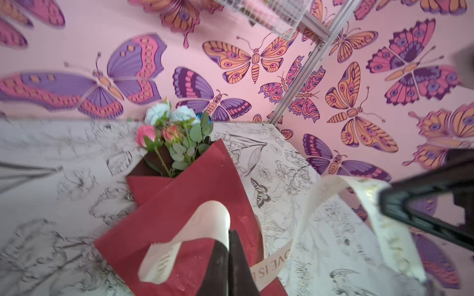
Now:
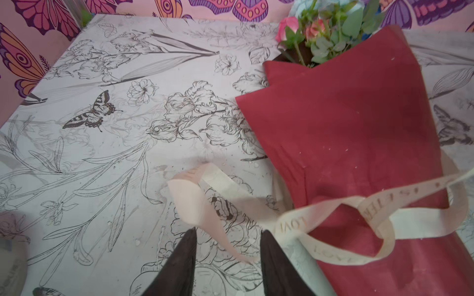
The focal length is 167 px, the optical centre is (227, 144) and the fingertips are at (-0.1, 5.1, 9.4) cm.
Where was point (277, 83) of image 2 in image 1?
[144, 203]
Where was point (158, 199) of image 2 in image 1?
out of view
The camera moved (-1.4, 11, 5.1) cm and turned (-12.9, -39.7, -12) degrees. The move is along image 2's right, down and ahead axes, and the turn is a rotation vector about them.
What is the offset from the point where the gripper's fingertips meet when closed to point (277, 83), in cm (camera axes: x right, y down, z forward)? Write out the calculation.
Match in image 1: (144, 203)
Lens distortion: small, but non-square pixels can throw off triangulation
Depth ≈ 29.2 cm
Right of the camera ≈ 8.7 cm
Down from the camera ≈ -10.1 cm
From the fingertips = (right, down, depth) - fingertips = (8.7, -10.1, 29.2) - (-0.1, 5.1, 9.4) = (8.8, -15.2, 19.8) cm
Would closing now pinch that exact spot? no
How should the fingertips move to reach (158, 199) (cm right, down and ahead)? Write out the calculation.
Match in image 1: out of view, so can't triangulate
Depth ≈ 22.0 cm
Right of the camera ≈ -9.2 cm
Down from the camera ≈ 6.7 cm
From the fingertips = (right, down, depth) - fingertips = (-9.2, 6.7, 22.0) - (-0.1, 5.1, 9.4) = (-9.1, 1.6, 12.6) cm
Would closing now pinch that exact spot? no
